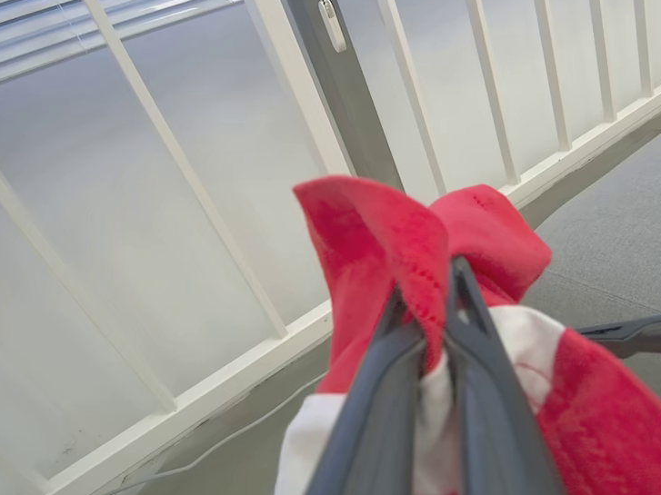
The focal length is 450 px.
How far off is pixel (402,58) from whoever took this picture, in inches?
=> 30.5 in
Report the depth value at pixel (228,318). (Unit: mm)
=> 1006 mm
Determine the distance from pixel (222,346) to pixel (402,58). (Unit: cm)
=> 69.7 cm
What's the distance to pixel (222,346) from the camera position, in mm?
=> 1013 mm
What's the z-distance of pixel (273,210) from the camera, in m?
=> 0.990 m
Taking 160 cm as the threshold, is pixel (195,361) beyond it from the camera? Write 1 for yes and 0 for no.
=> 0
